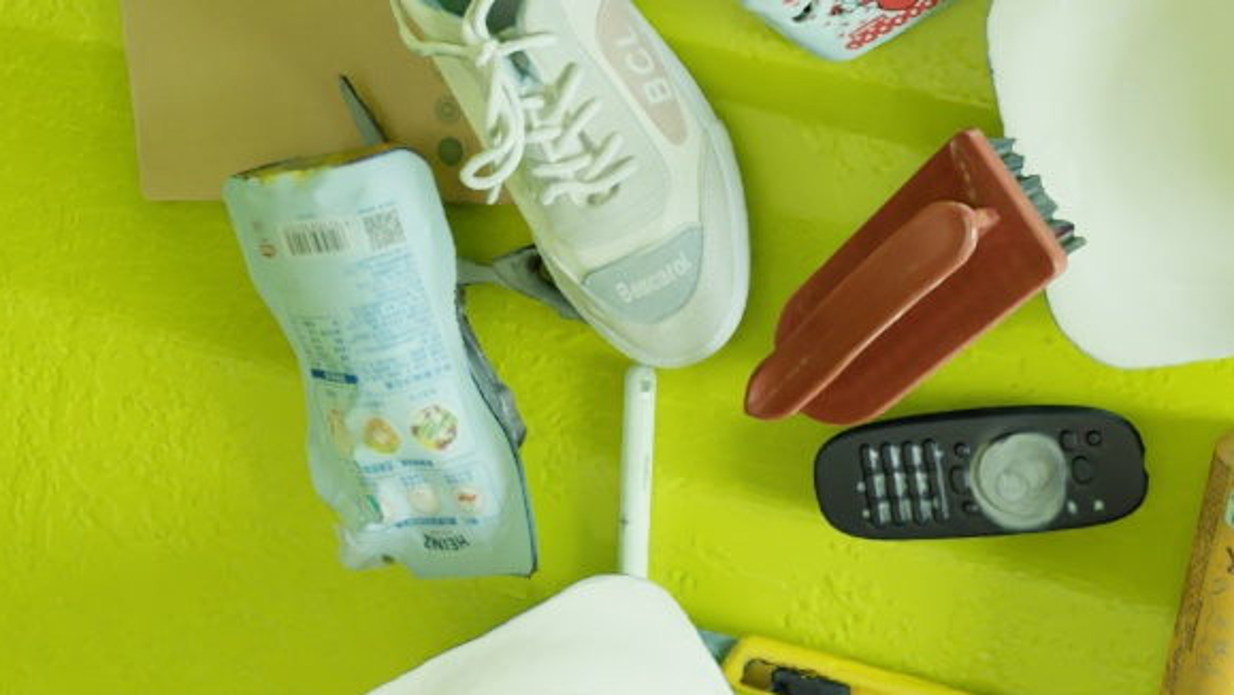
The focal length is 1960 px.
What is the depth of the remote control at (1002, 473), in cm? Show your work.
Edges: (813, 487), (1144, 458)
Real size across the view ≈ 13.2 cm
Size in pixels = √((1144 - 813)² + (487 - 458)²) = 332 px
Depth = focal length · real size / size in pixels = 1960 · 13.2 / 332 = 77.9 cm
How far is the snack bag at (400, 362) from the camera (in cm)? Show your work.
Edges: (320, 159), (455, 579)
Real size across the view ≈ 18.6 cm
Size in pixels = √((455 - 320)² + (579 - 159)²) = 441 px
Depth = focal length · real size / size in pixels = 1960 · 18.6 / 441 = 82.7 cm
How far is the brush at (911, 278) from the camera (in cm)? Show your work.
Edges: (745, 414), (1024, 160)
Real size across the view ≈ 14.1 cm
Size in pixels = √((1024 - 745)² + (414 - 160)²) = 377 px
Depth = focal length · real size / size in pixels = 1960 · 14.1 / 377 = 73.3 cm
